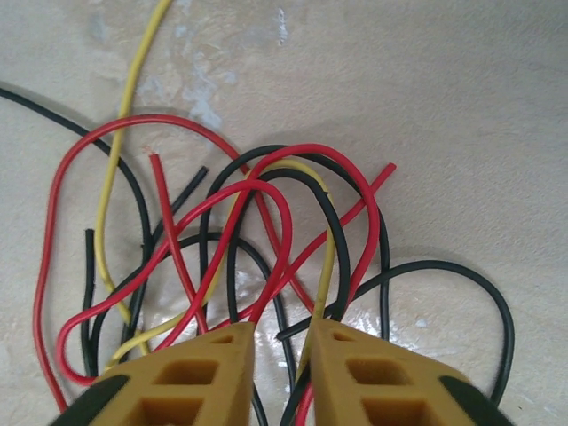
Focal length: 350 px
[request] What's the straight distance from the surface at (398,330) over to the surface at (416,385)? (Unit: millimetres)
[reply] About 77 millimetres.
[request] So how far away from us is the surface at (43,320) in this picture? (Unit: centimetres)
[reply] About 15.3 centimetres.
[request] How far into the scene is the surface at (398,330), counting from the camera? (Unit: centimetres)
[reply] About 13.5 centimetres.
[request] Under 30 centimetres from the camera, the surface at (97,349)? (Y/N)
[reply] Y.
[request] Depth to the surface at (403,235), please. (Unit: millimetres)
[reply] About 129 millimetres.
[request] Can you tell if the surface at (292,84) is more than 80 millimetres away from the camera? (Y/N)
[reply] Y.
